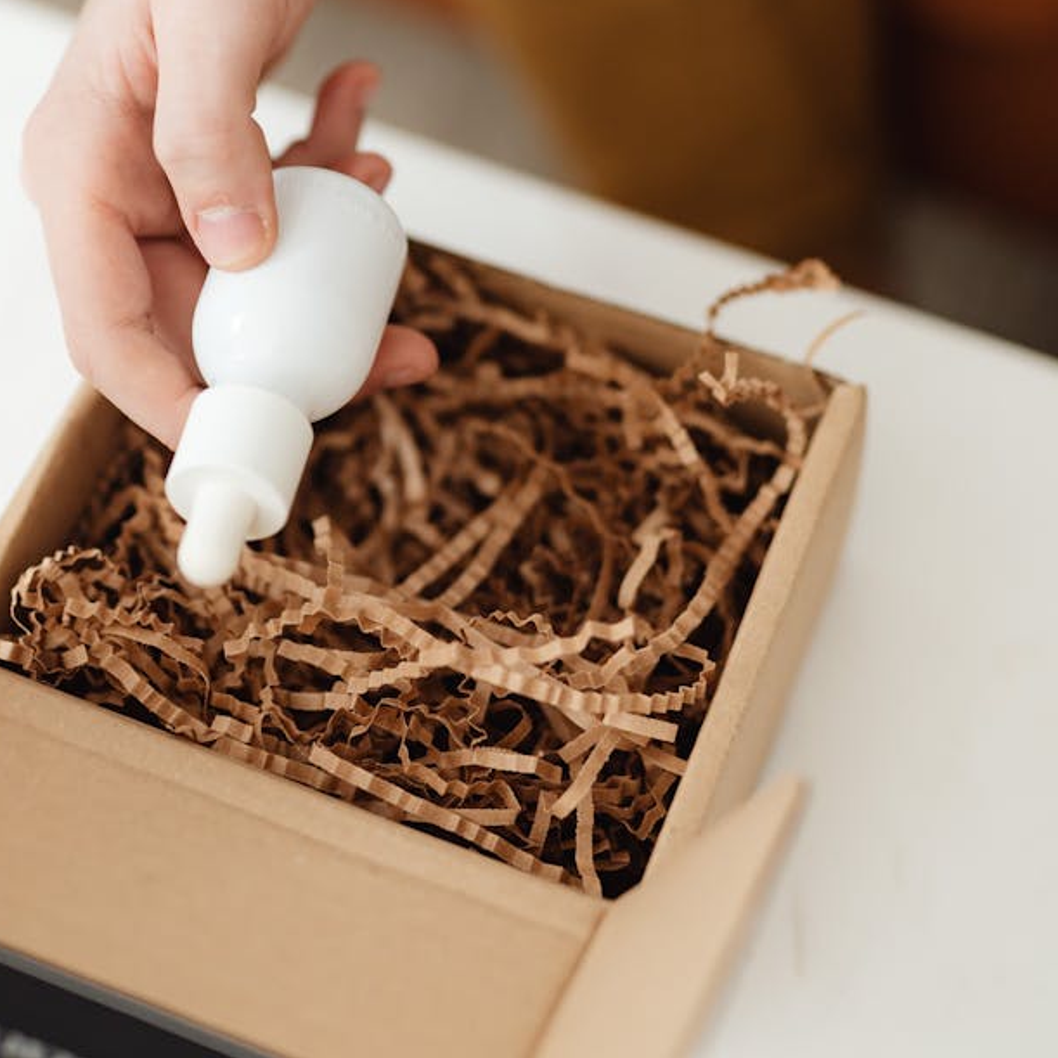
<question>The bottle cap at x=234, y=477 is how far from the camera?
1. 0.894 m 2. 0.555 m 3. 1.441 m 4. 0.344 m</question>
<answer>2</answer>
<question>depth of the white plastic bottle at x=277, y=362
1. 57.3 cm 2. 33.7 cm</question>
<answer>1</answer>
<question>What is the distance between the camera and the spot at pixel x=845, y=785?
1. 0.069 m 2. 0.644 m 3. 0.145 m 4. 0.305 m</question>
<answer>2</answer>
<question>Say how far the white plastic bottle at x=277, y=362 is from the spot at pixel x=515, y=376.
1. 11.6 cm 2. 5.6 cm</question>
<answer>1</answer>
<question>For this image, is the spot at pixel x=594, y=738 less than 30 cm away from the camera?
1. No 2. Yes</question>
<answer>1</answer>
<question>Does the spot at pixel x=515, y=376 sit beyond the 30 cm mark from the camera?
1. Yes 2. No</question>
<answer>1</answer>
